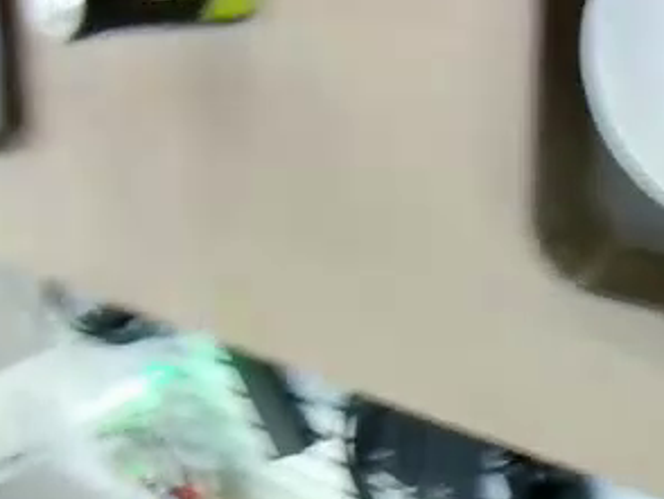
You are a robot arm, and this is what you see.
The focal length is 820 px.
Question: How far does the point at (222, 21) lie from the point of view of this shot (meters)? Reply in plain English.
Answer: The camera is separated from the point at (222, 21) by 0.436 m.

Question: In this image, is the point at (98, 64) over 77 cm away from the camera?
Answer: No.

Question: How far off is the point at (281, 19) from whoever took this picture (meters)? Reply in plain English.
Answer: The point at (281, 19) has a depth from the camera of 0.436 m.

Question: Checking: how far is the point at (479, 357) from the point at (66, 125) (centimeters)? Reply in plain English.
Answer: Measured in 3D, the distance from the point at (479, 357) to the point at (66, 125) is 38.4 cm.

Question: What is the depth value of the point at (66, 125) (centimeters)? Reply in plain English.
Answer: The depth of the point at (66, 125) is 61.5 cm.

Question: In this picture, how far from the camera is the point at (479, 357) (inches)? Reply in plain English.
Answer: The depth of the point at (479, 357) is 15.8 in.

